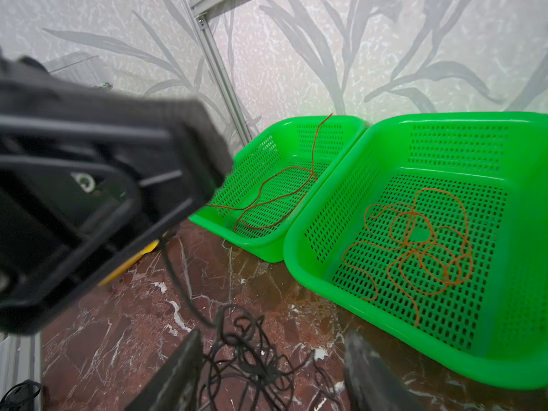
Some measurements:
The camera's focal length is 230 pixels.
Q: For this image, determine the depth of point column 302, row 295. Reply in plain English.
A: Close to 14.2 inches.
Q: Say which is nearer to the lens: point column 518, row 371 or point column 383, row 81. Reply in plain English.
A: The nearer one is point column 518, row 371.
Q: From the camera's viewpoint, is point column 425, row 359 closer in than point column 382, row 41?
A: yes
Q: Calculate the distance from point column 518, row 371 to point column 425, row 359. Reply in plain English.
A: Straight line: 4.3 inches.
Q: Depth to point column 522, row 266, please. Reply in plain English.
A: I'd estimate 10.4 inches.
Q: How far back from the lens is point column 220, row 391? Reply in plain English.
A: Somewhere near 12.0 inches.
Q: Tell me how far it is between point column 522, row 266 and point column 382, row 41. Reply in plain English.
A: It's about 14.7 inches.
